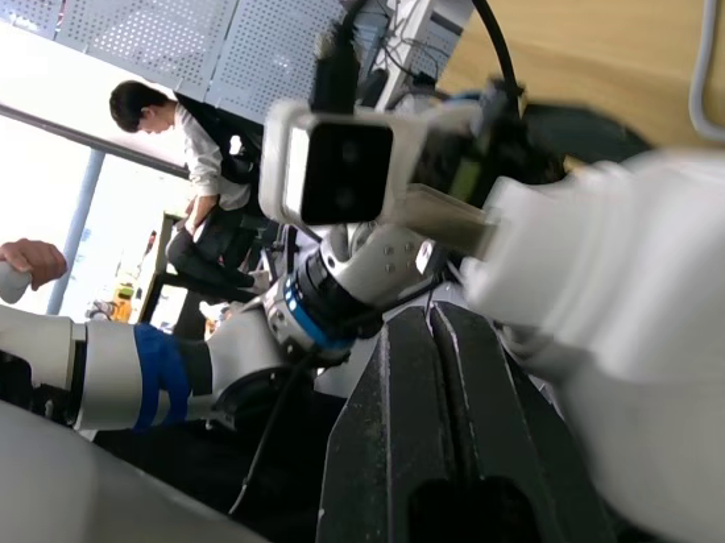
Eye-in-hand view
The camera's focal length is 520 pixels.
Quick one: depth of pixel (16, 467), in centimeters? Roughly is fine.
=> 19 cm
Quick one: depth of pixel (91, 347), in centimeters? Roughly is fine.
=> 30 cm
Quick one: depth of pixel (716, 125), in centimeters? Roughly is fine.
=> 30 cm
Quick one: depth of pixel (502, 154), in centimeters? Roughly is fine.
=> 21 cm
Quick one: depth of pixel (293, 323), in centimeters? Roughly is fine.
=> 34 cm
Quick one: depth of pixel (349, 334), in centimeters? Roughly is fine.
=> 34 cm
